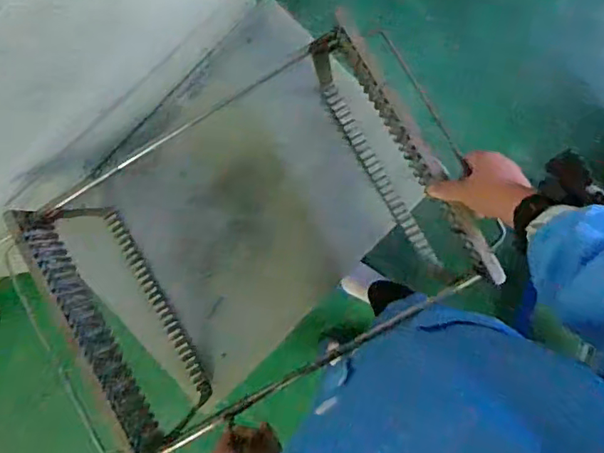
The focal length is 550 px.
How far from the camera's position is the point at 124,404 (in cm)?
77.9

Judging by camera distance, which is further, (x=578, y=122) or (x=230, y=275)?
(x=578, y=122)

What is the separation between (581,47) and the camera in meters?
1.536

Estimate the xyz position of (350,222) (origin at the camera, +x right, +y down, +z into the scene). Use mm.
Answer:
(86, -7, 978)

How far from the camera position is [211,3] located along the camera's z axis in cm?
90.8

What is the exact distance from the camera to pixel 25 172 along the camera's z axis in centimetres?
85.2

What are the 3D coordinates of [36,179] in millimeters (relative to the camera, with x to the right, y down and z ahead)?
(-431, -76, 885)

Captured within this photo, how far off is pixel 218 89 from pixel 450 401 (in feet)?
2.326

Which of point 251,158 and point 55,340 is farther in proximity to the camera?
point 251,158

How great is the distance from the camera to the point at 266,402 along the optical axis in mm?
767

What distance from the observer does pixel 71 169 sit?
0.939 metres

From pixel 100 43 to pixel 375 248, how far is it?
548mm

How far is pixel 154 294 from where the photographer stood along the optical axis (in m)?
0.995

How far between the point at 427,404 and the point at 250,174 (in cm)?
51.8

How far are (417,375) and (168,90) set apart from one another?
2.123 feet

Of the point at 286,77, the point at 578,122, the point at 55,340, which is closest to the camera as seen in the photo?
the point at 55,340

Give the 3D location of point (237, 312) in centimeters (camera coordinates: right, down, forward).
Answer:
(-11.6, 15.3, 99.8)

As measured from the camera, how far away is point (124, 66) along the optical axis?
85.2cm

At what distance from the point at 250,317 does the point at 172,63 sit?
46.8 cm

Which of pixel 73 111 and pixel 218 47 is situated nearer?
pixel 73 111

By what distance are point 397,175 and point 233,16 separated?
0.408 m

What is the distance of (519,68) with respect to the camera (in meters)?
1.602

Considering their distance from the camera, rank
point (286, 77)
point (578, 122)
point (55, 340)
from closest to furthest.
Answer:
point (55, 340) < point (286, 77) < point (578, 122)
